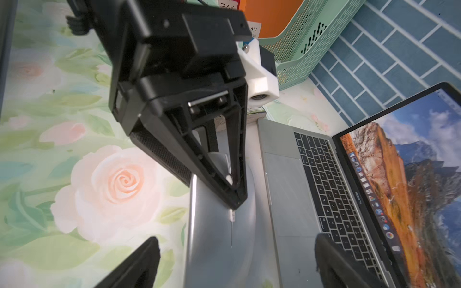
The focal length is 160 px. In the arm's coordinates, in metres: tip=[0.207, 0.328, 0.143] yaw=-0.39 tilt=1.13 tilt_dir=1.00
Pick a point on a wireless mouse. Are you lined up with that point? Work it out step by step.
Wireless mouse: at (220, 237)
Going straight down, the gripper lands at: (222, 245)
Error right in the picture ≈ -0.003 m
Error up in the picture ≈ 0.004 m
Picture right, in the arm's axes = (cos(yaw), sin(yaw)) = (cos(-0.39), sin(-0.39)) = (0.925, -0.380)
Picture up, in the arm's axes = (-sin(yaw), cos(yaw)) = (0.380, 0.925)
Move = error right · picture right + error up · picture up = -0.003 · (0.925, -0.380) + 0.004 · (0.380, 0.925) = (-0.001, 0.005) m
Goal = tip + move = (0.207, 0.328) + (-0.001, 0.005) = (0.206, 0.333) m
Distance to move = √((-0.001)² + 0.005²) = 0.005 m
Lined up (within 0.02 m)? 0.005 < 0.02, so yes
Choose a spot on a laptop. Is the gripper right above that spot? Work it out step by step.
Laptop: at (286, 175)
Going straight down, the gripper lands at: (222, 245)
Error right in the picture ≈ 0.155 m
Error up in the picture ≈ 0.131 m
Picture right, in the arm's axes = (cos(yaw), sin(yaw)) = (cos(-0.39), sin(-0.39)) = (0.925, -0.380)
Picture up, in the arm's axes = (-sin(yaw), cos(yaw)) = (0.380, 0.925)
Move = error right · picture right + error up · picture up = 0.155 · (0.925, -0.380) + 0.131 · (0.380, 0.925) = (0.193, 0.062) m
Goal = tip + move = (0.207, 0.328) + (0.193, 0.062) = (0.400, 0.390) m
Distance to move = √(0.193² + 0.062²) = 0.203 m
Lined up (within 0.02 m)? 0.203 ≥ 0.02, so no
